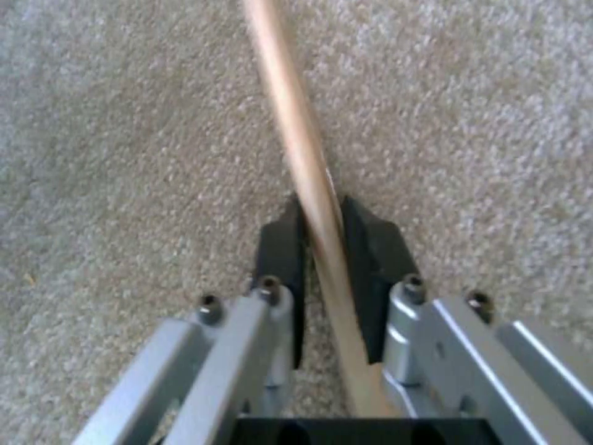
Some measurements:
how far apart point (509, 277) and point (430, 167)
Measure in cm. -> 4.1 centimeters
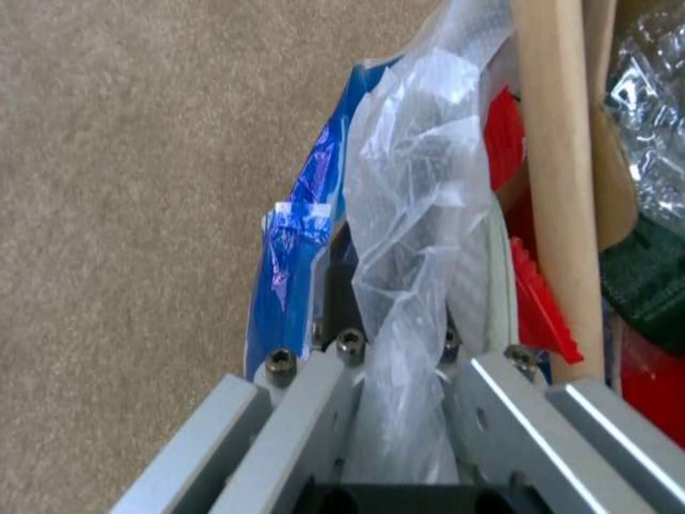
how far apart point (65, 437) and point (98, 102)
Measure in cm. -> 22.3 centimeters
